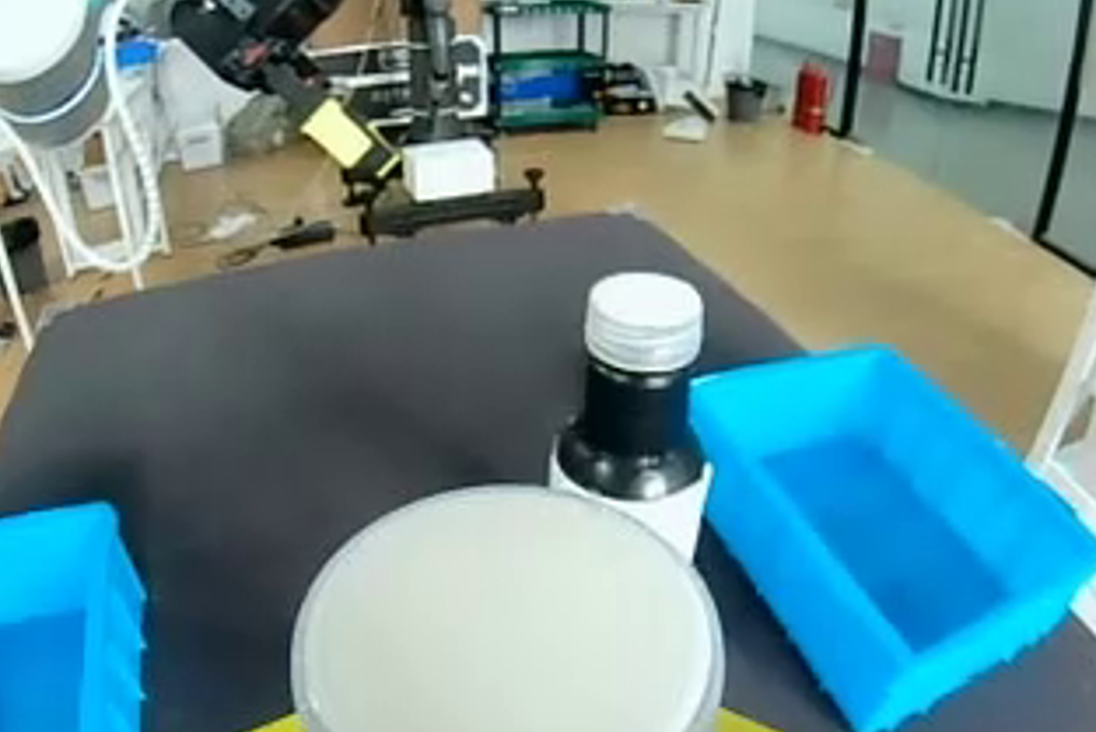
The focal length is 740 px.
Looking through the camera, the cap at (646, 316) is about 243 millimetres away.
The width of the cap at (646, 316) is 39 millimetres.
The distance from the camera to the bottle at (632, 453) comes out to 270 millimetres.
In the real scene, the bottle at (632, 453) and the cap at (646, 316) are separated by 54 millimetres, point to point.
